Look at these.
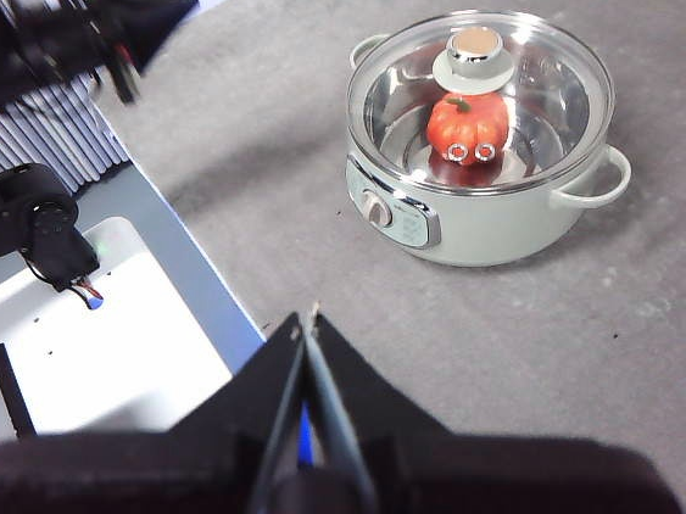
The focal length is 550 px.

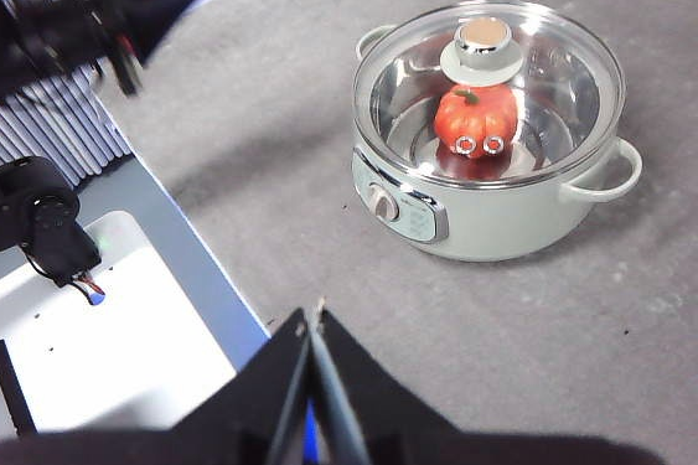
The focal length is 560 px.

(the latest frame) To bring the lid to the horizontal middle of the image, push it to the left.
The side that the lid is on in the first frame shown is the right.
